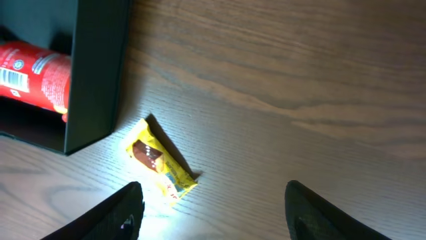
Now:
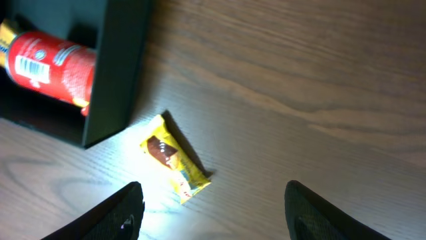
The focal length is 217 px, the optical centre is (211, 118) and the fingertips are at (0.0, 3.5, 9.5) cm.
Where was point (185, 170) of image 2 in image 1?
[171, 173]
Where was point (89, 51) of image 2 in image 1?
[67, 58]
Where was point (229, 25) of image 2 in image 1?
[206, 26]
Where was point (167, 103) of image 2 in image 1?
[150, 106]
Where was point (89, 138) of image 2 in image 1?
[70, 144]
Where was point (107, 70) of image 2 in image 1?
[85, 74]
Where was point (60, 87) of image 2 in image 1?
[40, 95]
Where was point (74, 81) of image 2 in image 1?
[52, 89]
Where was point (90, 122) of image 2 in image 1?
[70, 128]
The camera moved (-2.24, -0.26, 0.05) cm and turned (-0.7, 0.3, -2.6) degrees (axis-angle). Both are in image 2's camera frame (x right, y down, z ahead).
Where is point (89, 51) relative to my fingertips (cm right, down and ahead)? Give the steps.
Same point in image 1: (67, 58)
Lens distortion: small
Corrected for the turn = (67, 58) rotated by (0.7, -0.3, 2.6) degrees = (68, 48)
Disparity in x = 68 - 89 = -21 px
Pixels from centre = 68 - 211 = -143 px
Depth = (focal length * move right - pixels from centre * move ahead) / disparity = (217 * (-2.24) - (-143) * 0.05) / (-21) = (-486.08 - (-7.15)) / (-21) = -478.93 / (-21) = 22.8 cm
Right of the camera: about -12.9 cm
Down from the camera: about -7.2 cm
From the fingertips = (right, down, depth) - fingertips = (-12.9, -7.2, 22.8) - (0.0, 3.5, 9.5) = (-12.9, -10.7, 13.3) cm
Is that point where the fingertips would close? no
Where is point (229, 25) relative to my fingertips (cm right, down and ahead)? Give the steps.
Same point in image 1: (206, 26)
Lens distortion: small
Corrected for the turn = (206, 26) rotated by (0.7, -0.3, 2.6) degrees = (209, 23)
Disparity in x = 209 - 229 = -20 px
Pixels from centre = 209 - 211 = -2 px
Depth = (focal length * move right - pixels from centre * move ahead) / disparity = (217 * (-2.24) - (-2) * 0.05) / (-20) = (-486.08 - (-0.1)) / (-20) = -485.98 / (-20) = 24.3 cm
Right of the camera: about 2.1 cm
Down from the camera: about -10.6 cm
From the fingertips = (right, down, depth) - fingertips = (2.1, -10.6, 24.3) - (0.0, 3.5, 9.5) = (2.1, -14.1, 14.8) cm
Is that point where the fingertips would close? no
